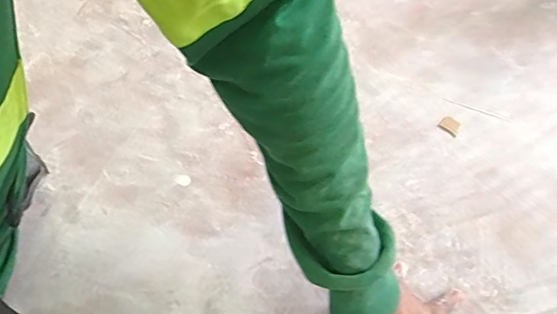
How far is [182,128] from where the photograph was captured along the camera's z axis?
0.640m

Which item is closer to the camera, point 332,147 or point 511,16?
point 332,147

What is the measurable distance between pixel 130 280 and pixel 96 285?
0.123ft

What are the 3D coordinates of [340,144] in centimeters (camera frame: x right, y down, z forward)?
(4.3, -0.8, 32.4)

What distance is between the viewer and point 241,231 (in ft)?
1.813

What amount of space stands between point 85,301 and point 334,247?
1.011 ft

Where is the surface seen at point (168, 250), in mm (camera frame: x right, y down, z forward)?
(-128, 109, 542)

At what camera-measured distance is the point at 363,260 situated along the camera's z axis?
355 mm

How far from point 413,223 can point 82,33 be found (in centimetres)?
58.8

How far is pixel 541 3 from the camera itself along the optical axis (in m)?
0.795

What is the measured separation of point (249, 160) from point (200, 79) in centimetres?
16.3

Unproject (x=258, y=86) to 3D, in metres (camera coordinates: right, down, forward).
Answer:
(-0.013, -0.046, 0.303)

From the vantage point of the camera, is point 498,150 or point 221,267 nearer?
point 221,267

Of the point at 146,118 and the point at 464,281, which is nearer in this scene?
the point at 464,281

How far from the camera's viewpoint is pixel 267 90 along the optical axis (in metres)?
0.301

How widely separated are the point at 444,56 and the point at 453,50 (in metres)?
0.022

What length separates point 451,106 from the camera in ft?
2.165

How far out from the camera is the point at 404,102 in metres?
0.665

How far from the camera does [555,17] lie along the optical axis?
2.530ft

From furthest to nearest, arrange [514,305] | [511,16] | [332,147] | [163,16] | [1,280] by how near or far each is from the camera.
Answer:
[511,16], [514,305], [1,280], [332,147], [163,16]

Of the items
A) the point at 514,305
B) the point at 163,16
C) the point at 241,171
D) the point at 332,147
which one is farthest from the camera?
the point at 241,171

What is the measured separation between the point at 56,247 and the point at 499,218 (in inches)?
20.89

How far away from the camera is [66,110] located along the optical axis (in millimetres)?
664
